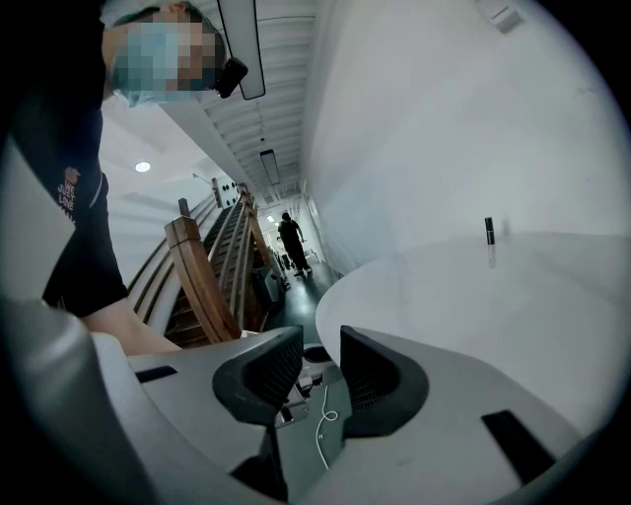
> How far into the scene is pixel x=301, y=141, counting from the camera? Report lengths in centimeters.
211.2 centimeters
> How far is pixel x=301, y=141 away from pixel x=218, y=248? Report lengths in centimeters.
212.2 centimeters
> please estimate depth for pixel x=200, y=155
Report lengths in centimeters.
329.1 centimeters
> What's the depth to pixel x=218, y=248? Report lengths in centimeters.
113.9 centimeters
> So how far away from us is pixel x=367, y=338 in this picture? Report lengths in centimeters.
8.3 centimeters
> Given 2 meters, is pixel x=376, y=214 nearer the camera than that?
Yes
